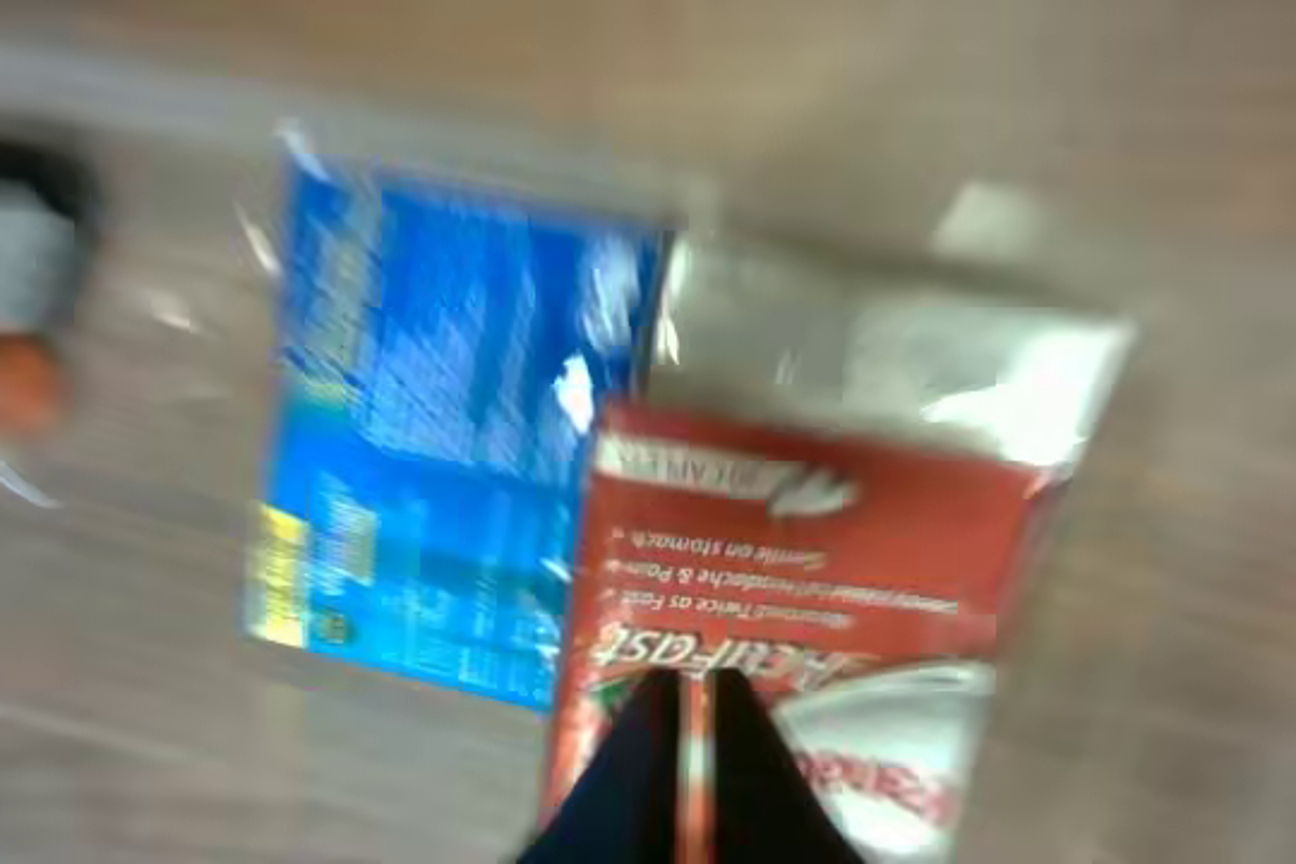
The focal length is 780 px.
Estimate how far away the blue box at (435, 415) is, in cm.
17.0
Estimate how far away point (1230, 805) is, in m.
0.19
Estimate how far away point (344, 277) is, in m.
0.16
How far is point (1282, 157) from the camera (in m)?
0.16
